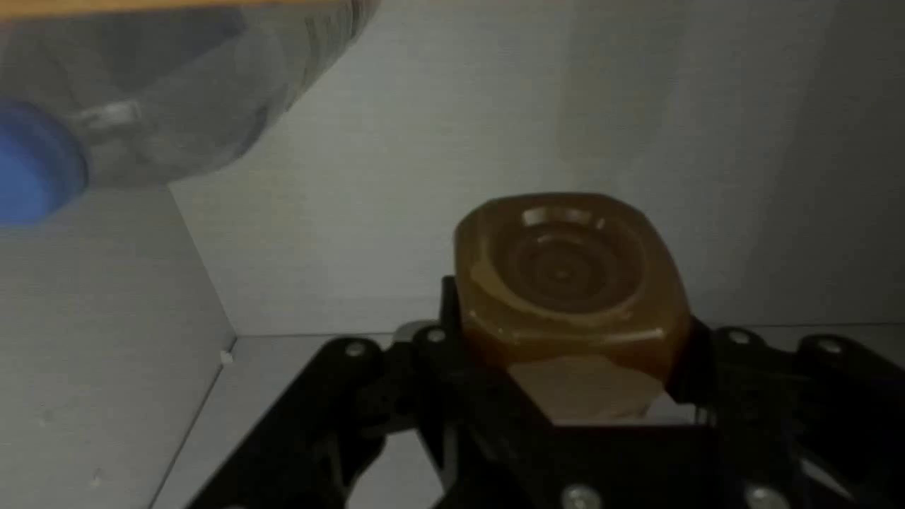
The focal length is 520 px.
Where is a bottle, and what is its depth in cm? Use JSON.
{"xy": [576, 317], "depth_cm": 12.8}
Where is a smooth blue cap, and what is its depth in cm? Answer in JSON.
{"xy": [42, 161], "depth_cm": 13.3}
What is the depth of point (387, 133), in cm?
39.9
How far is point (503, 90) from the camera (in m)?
0.375
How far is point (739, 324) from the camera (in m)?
0.509
